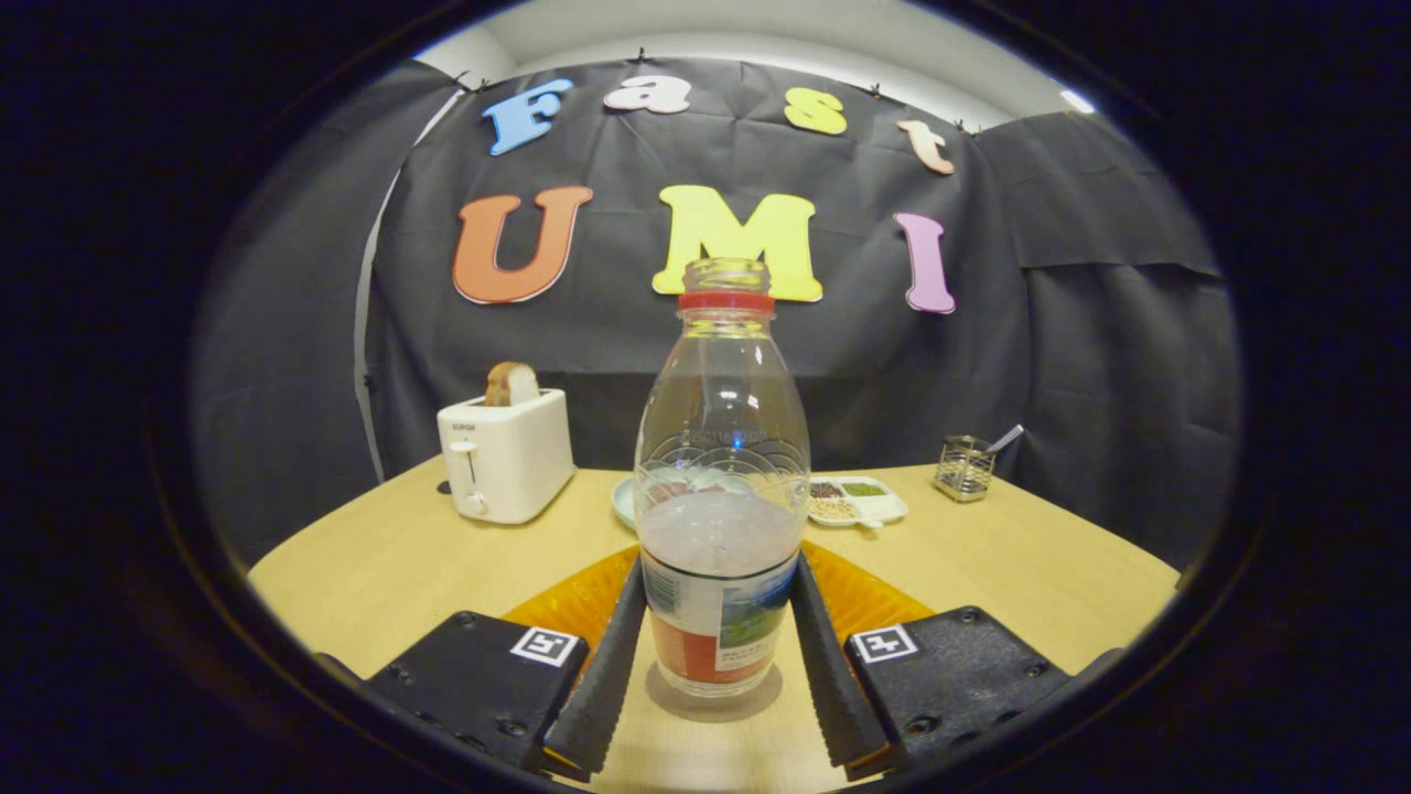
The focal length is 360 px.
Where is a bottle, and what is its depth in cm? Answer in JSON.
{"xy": [722, 437], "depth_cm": 9.9}
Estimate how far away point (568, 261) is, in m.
0.668
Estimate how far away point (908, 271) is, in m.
0.716
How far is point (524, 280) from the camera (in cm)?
66.3
